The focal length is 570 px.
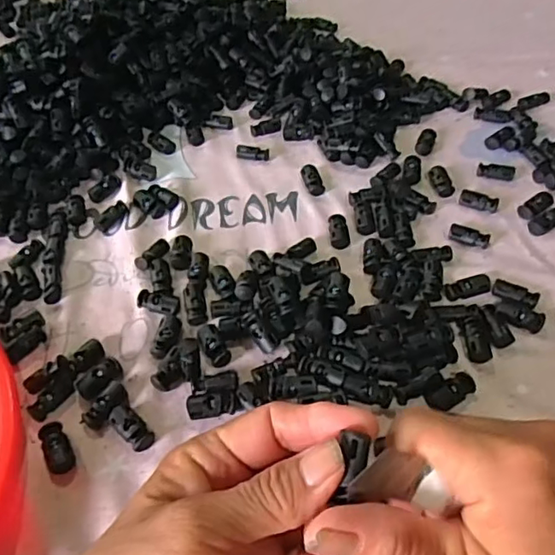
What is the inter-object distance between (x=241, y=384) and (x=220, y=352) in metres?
0.03

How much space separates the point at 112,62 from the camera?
48.8 centimetres

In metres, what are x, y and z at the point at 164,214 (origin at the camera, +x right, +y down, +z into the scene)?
(-0.087, -0.048, 0.429)

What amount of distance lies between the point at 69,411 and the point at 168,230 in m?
0.15

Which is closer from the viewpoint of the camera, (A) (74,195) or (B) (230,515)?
(B) (230,515)

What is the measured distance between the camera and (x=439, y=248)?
1.276 feet

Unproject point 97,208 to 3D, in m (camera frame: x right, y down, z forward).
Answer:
(-0.139, -0.053, 0.433)

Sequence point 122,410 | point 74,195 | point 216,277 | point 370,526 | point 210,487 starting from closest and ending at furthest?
point 370,526
point 210,487
point 122,410
point 216,277
point 74,195

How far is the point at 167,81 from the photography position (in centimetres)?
49.9

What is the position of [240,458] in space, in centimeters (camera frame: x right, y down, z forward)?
(-1.5, 7.3, 23.1)

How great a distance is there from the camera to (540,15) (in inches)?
24.14

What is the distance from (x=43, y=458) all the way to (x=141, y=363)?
0.07m

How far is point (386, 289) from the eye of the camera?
366 mm

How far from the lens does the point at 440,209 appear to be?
423 mm

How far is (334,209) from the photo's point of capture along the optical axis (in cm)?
42.6

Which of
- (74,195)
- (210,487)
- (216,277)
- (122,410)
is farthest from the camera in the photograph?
(74,195)

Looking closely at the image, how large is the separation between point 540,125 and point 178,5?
1.130 feet

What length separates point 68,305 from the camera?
14.58 inches

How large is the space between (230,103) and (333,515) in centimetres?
41.0

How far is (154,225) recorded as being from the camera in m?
0.42

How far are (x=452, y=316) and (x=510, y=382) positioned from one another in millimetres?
49

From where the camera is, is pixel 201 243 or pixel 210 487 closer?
pixel 210 487
